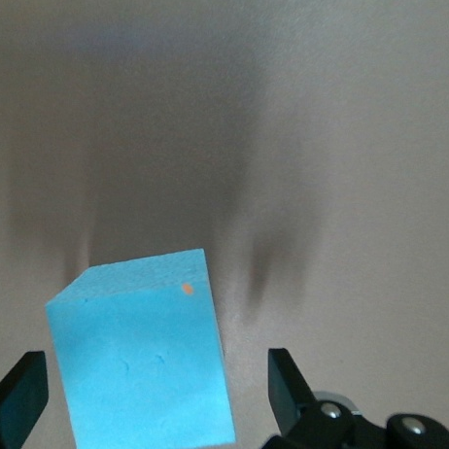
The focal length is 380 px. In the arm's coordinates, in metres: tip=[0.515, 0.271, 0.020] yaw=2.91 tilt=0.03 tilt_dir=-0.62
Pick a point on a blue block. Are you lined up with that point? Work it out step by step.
Blue block: at (136, 336)
Spot straight below the gripper: (158, 354)
Gap right in the picture ≈ -0.004 m
Gap up in the picture ≈ 0.023 m
Picture right, in the arm's axes = (cos(yaw), sin(yaw)) = (cos(2.91), sin(2.91)) = (-0.973, 0.230)
Picture up, in the arm's axes = (-sin(yaw), cos(yaw)) = (-0.230, -0.973)
Move = gap right * picture right + gap up * picture up = -0.004 * (-0.973, 0.230) + 0.023 * (-0.230, -0.973) = (-0.001, -0.023) m
New position = tip + move = (0.515, 0.271) + (-0.001, -0.023) = (0.514, 0.248) m
Distance to move = sqrt((-0.001)^2 + (-0.023)^2) = 0.023 m
Lined up (within 0.02 m)? 0.023 >= 0.02, so no
